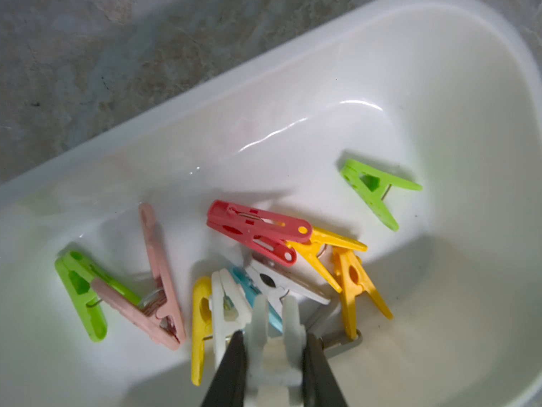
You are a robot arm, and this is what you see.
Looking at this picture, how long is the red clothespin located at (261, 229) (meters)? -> 0.048 meters
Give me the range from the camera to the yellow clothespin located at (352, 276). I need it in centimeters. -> 14.9 centimeters
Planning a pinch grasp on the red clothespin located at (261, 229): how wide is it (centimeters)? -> 2.3 centimeters
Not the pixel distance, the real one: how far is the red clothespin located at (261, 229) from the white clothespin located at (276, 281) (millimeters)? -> 33 millimeters
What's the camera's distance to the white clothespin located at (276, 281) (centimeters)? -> 14.1 centimeters
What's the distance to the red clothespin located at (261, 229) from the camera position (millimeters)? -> 129 millimeters
